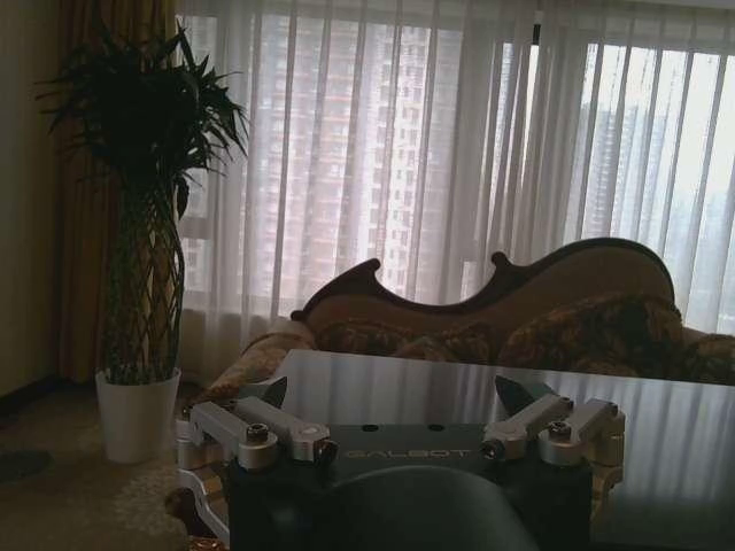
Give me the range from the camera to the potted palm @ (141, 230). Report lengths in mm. I'd estimate 1815mm.
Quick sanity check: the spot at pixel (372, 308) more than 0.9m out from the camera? Yes
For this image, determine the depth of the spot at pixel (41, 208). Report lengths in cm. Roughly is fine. It's roughly 227cm from the lens.
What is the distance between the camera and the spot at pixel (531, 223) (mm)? The spot at pixel (531, 223) sits about 2548mm away.
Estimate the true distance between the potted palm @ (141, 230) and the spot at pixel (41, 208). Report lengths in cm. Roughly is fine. 88cm
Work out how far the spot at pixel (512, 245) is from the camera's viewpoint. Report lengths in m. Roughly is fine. 2.56m from the camera.
